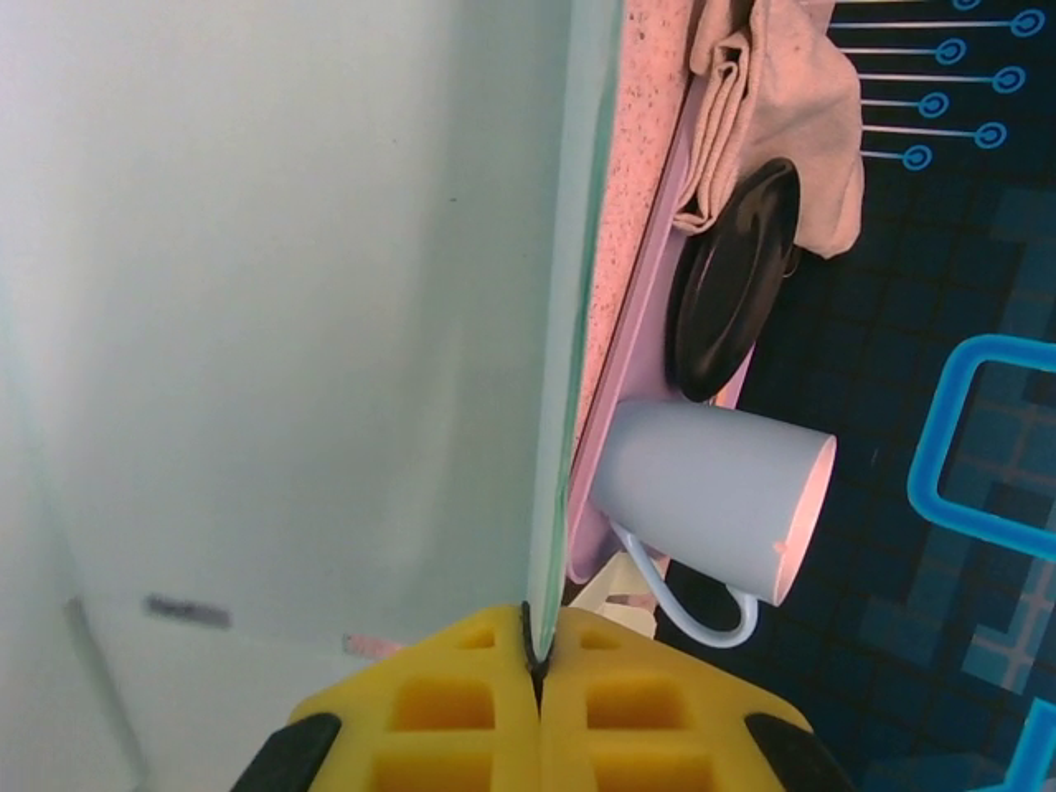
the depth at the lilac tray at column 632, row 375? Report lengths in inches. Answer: approx. 13.6 inches
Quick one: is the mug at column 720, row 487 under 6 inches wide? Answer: yep
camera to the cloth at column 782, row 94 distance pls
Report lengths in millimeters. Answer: approx. 330 millimeters
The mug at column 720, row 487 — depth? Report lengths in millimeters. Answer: approx. 283 millimeters
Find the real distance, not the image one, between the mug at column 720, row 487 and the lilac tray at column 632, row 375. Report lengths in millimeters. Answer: approx. 85 millimeters
